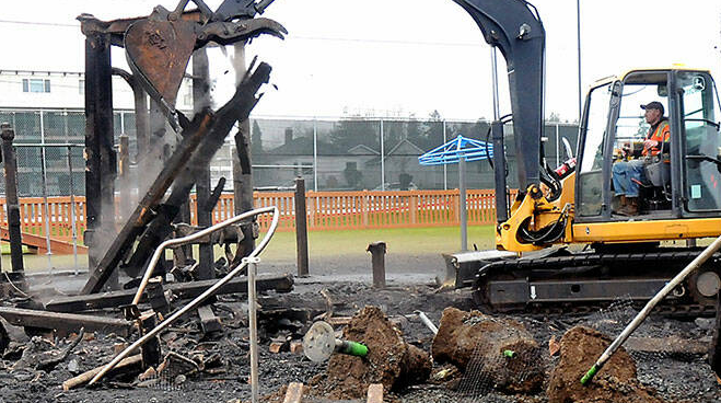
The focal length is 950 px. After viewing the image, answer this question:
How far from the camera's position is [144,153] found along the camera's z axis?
1088 cm

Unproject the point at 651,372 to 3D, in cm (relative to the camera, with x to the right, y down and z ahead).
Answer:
(219, 130, 692)

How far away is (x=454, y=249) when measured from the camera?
2044 cm

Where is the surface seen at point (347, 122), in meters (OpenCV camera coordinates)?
(-0.36, -2.43, 29.36)

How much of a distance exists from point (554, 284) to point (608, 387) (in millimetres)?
4538

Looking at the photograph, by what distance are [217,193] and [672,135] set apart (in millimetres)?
5129

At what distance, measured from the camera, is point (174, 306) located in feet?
30.2

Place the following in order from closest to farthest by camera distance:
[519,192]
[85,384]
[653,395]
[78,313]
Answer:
[653,395] → [85,384] → [78,313] → [519,192]

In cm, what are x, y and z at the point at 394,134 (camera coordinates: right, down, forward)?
(110, -212, 3002)

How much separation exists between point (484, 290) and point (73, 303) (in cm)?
427

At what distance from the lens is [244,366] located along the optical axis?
7703 millimetres

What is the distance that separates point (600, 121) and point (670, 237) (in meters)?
1.53

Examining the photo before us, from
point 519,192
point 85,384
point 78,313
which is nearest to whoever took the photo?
point 85,384

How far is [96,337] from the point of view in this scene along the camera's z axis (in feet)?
29.3

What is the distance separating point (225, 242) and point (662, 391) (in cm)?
493

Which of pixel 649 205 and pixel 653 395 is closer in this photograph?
pixel 653 395

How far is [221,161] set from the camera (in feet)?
39.2

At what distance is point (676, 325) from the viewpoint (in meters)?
9.56

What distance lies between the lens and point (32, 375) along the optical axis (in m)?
7.81

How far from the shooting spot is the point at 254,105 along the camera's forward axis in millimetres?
9711

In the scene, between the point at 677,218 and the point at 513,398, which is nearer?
the point at 513,398

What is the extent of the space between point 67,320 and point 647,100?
6343mm
